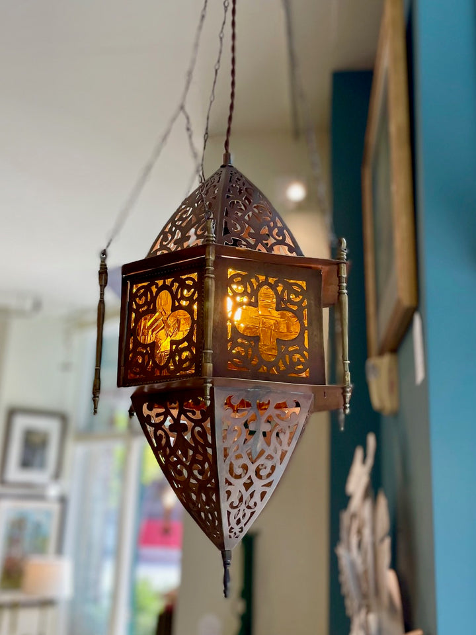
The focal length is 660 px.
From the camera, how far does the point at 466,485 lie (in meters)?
1.08

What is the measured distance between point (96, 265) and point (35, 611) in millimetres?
2824

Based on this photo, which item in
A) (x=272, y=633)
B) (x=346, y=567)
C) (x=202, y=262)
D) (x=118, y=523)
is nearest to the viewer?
(x=202, y=262)

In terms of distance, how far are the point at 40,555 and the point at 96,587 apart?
0.50 meters

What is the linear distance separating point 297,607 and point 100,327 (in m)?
1.60

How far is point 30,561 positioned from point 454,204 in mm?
4361

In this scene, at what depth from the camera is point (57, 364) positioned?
5.39 m

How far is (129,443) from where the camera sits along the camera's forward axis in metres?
5.16

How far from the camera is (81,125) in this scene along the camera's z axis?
91.7 inches

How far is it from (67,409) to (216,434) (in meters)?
4.95

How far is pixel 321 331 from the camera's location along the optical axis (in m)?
0.73

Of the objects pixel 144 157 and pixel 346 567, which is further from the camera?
pixel 144 157

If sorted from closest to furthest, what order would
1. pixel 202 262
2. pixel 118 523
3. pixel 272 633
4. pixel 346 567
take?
pixel 202 262 < pixel 346 567 < pixel 272 633 < pixel 118 523

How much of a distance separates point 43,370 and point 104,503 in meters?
1.18

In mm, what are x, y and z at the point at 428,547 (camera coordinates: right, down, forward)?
(325, 391, 1120)

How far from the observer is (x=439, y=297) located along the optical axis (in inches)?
46.2

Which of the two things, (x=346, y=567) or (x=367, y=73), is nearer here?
(x=346, y=567)

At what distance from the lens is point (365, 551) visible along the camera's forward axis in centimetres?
142

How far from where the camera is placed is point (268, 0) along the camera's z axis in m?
1.74

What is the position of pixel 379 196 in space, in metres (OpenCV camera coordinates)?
(0.39, -0.33, 1.81)

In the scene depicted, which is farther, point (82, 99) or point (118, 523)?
point (118, 523)

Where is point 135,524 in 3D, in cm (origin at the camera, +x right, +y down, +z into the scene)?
(-79, 159, 508)

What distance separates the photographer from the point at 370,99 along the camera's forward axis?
6.89ft
